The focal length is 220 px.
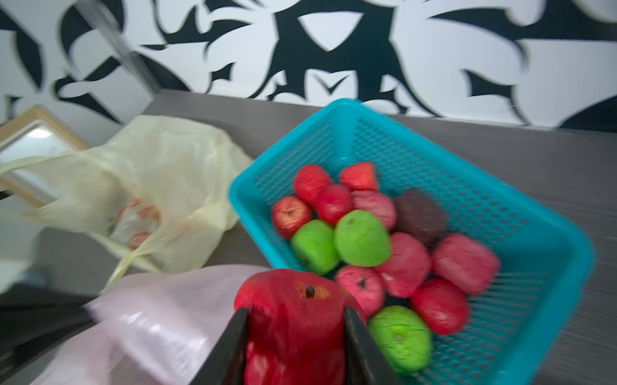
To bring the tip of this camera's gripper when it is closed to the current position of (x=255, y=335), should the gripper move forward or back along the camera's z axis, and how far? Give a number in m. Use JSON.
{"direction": "back", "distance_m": 0.022}

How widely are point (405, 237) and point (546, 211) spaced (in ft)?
0.465

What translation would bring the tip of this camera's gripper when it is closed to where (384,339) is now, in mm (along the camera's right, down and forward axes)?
(93, 99, 141)

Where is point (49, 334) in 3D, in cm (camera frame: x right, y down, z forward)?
(-17.8, 9.4, 15.4)

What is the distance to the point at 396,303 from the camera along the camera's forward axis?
290 millimetres

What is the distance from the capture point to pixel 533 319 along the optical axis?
20.0cm

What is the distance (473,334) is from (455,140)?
32.5 cm

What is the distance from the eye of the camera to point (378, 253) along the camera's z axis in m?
0.253

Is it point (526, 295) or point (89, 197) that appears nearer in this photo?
point (526, 295)

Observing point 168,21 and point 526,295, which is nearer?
point 526,295

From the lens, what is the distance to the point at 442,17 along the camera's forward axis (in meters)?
0.352

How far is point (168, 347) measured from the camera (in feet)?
0.551

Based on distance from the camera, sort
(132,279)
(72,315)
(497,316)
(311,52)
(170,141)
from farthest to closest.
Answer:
(311,52)
(170,141)
(497,316)
(132,279)
(72,315)

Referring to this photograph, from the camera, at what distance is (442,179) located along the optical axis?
30.4 centimetres

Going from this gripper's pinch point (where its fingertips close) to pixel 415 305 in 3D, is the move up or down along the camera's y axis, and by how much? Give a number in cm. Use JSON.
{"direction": "down", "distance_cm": 7.9}

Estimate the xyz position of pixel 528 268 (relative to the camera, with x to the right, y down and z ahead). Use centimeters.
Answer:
(26.3, 8.0, 24.8)

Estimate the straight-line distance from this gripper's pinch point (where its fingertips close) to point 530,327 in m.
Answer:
0.243

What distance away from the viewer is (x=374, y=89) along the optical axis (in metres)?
0.482

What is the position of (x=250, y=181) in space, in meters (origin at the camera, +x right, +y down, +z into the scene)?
(-0.074, -0.017, 0.328)

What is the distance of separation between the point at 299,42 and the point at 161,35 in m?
0.380

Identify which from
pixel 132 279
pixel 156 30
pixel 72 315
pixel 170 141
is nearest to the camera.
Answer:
pixel 72 315

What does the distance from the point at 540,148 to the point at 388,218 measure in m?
0.327

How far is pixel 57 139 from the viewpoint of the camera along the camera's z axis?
0.418 meters

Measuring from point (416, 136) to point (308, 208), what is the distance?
0.611 feet

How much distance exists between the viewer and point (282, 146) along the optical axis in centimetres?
34.1

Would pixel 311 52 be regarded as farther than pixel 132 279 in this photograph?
Yes

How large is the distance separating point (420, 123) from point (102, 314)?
0.554m
